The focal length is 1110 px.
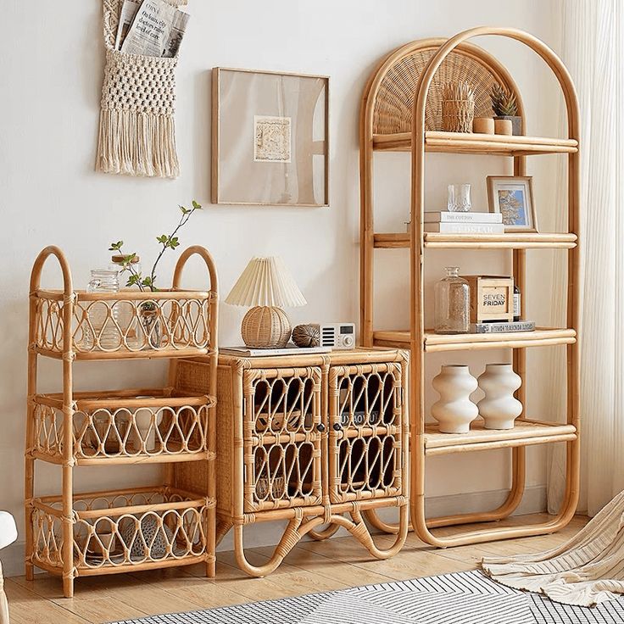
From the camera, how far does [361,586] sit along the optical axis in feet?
10.6

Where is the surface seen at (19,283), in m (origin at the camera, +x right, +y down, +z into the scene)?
(-0.87, -0.08, 3.31)

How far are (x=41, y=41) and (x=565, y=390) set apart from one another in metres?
2.31

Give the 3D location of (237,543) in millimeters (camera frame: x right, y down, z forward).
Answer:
(-217, 679, 3258)

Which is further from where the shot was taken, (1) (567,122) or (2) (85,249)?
(1) (567,122)

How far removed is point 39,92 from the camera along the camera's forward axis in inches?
131

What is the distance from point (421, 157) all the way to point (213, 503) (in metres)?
1.28

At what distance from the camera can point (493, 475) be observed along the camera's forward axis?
13.9ft

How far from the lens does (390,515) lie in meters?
4.02

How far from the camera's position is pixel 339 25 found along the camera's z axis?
3846 millimetres

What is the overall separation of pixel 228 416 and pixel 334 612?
2.20 feet

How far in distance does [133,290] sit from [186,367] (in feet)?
0.96

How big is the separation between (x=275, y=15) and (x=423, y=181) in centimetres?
75

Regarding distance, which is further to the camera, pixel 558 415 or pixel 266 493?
pixel 558 415

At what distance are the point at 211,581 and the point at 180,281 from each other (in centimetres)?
94

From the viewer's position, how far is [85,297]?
305 cm

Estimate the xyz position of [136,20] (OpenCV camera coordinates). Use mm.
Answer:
(-542, -896, 3426)

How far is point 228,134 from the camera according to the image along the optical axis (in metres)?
3.61

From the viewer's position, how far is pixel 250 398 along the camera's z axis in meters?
3.25

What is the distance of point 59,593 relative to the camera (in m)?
3.16

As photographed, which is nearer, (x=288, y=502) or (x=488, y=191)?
(x=288, y=502)
